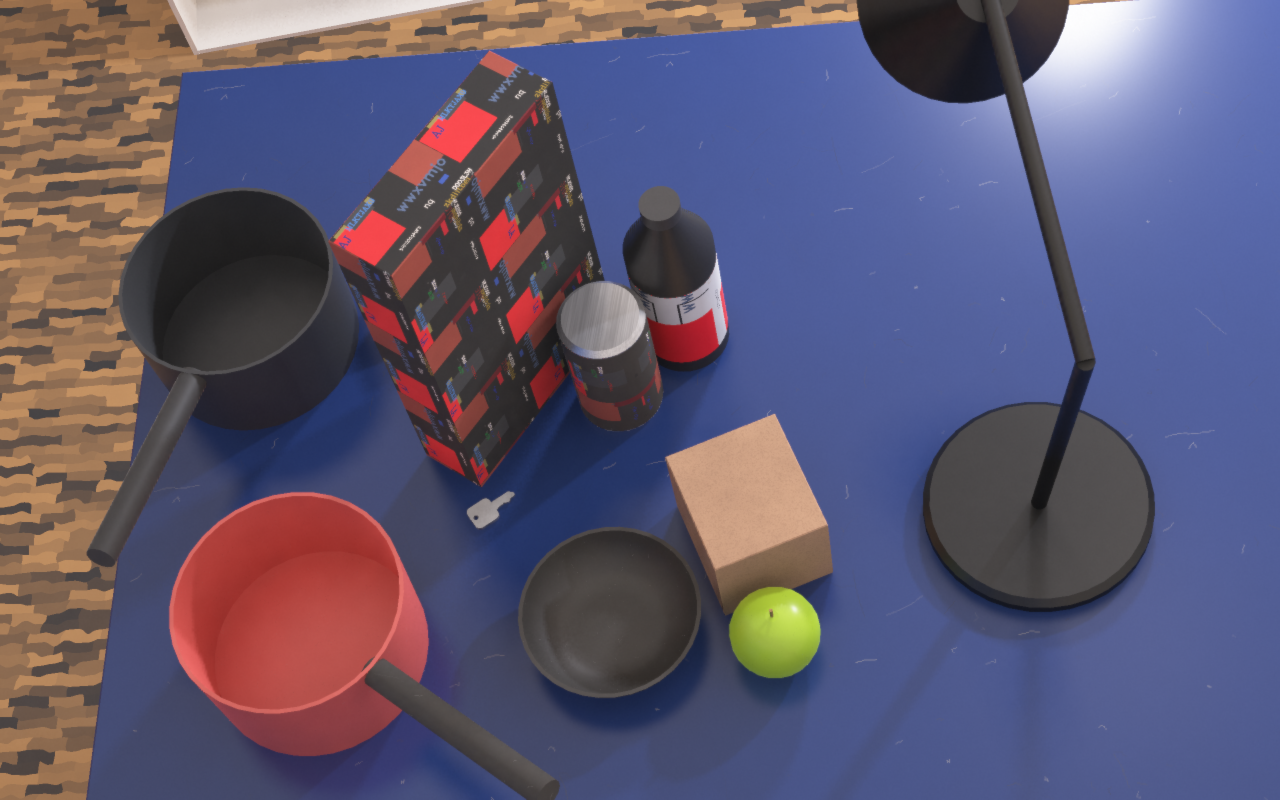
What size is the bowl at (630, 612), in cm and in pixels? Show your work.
Actual size ≈ 13.3 cm
Endpoints: (518, 612), (700, 612)
Size in the image = 700 - 518 = 182 px
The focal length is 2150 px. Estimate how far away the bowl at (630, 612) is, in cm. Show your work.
Distance = focal length * actual size / size in the image = 2150 * 13.3 / 182 = 157.1 cm
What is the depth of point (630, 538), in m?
1.584
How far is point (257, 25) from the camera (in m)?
2.743
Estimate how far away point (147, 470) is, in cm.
156.9
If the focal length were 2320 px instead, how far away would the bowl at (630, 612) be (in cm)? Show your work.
Distance = focal length * actual size / size in the image = 2320 * 13.3 / 182 = 169.5 cm
